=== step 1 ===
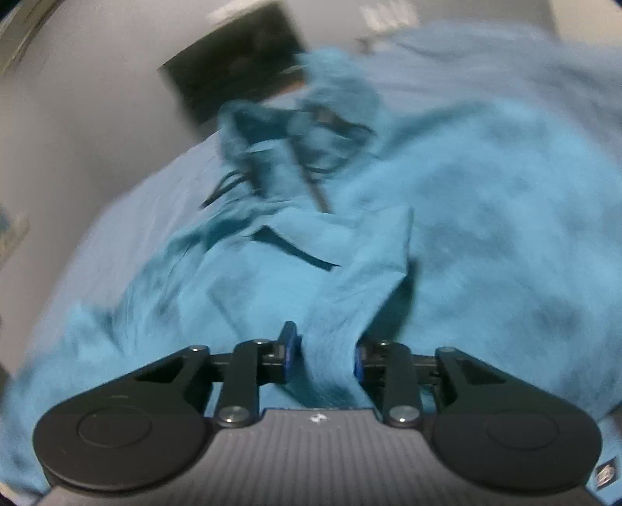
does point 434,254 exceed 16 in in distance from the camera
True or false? false
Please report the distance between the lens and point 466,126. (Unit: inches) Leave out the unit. 11.1
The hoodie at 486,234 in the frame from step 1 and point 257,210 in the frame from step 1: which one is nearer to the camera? hoodie at 486,234 in the frame from step 1
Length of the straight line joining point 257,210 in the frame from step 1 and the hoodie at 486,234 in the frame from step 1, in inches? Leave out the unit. 9.6
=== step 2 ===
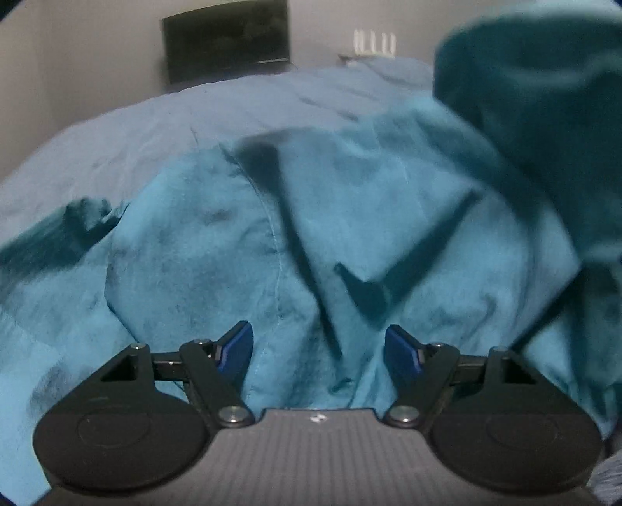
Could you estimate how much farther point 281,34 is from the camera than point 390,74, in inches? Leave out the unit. 22.3
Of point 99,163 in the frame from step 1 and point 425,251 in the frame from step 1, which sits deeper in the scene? point 99,163 in the frame from step 1
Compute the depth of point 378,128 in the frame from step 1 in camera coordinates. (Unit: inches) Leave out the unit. 13.3
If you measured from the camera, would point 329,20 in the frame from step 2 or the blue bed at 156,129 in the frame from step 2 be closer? blue bed at 156,129 in the frame from step 2
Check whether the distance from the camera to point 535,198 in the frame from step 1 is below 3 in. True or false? false
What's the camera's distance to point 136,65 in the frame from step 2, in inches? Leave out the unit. 53.5
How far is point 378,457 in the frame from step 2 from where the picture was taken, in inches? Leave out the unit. 1.9
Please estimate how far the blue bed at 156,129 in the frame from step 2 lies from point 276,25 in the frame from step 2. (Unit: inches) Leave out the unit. 55.0
